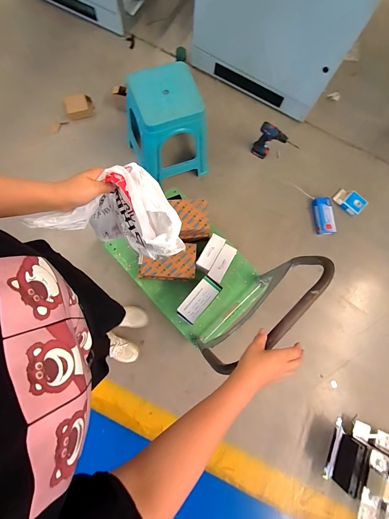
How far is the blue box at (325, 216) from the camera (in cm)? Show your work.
Edge pixels: (319, 197), (326, 234)
True size ≈ 21.6 cm
Apparent size = √((326 − 319)² + (234 − 197)²) = 38 px
Focal length ≈ 270 px
Depth = focal length × true size ÷ apparent size = 270 × 21.6 ÷ 38 = 153.5 cm
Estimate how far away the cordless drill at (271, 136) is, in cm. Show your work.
Edge pixels: (261, 125), (298, 148)
True size ≈ 24.3 cm
Apparent size = √((298 − 261)² + (148 − 125)²) = 44 px
Depth = focal length × true size ÷ apparent size = 270 × 24.3 ÷ 44 = 149.1 cm
